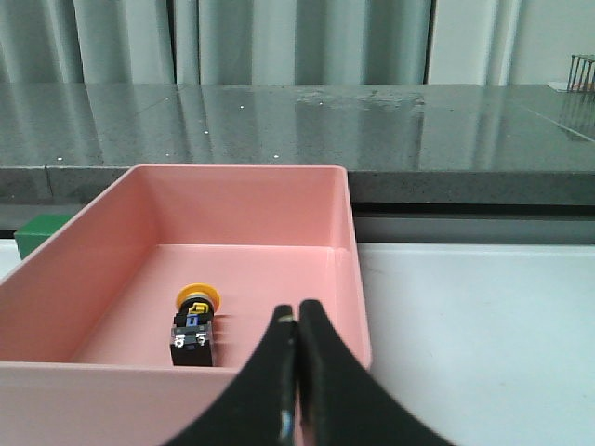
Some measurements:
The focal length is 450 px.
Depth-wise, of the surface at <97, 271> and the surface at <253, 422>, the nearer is the surface at <253, 422>.
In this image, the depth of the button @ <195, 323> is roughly 0.346 m.
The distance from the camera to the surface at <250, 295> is 0.448 m.
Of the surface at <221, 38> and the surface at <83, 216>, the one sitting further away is the surface at <221, 38>.
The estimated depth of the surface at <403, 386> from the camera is 0.346 m.
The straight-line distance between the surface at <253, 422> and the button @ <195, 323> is 0.294 m.
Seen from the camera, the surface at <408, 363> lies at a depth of 0.368 m.
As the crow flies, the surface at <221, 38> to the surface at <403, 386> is 0.819 m.
